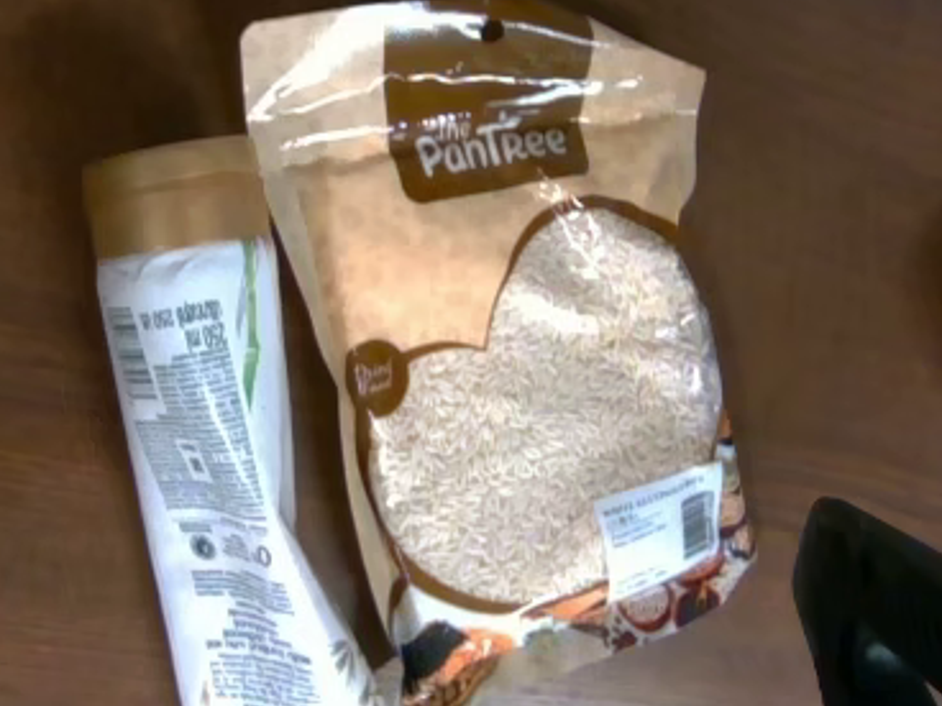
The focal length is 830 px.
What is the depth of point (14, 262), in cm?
24.3
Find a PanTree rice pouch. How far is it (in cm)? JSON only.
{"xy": [472, 126], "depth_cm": 27.3}
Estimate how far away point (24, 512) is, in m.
0.243
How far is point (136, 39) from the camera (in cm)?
25.4
